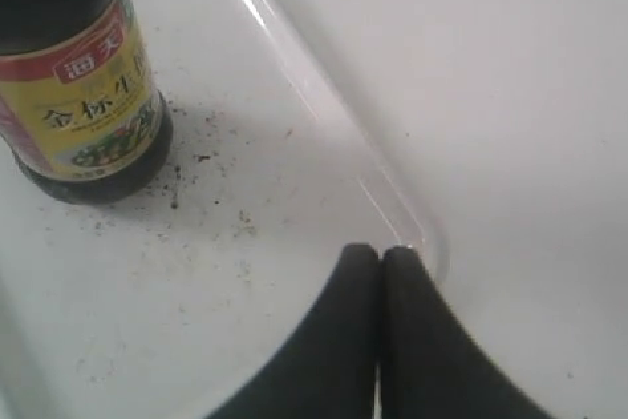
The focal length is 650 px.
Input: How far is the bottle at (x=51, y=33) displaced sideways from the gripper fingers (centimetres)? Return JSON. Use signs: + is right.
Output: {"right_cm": -9.2}
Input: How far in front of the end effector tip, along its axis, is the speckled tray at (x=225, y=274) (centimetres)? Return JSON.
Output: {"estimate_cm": 15.7}
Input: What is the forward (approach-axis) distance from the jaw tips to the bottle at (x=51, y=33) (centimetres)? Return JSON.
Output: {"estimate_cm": 8.5}
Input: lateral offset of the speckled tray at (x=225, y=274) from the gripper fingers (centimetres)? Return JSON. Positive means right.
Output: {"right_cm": -6.9}
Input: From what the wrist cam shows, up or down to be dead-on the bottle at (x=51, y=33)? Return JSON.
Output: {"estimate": "up"}
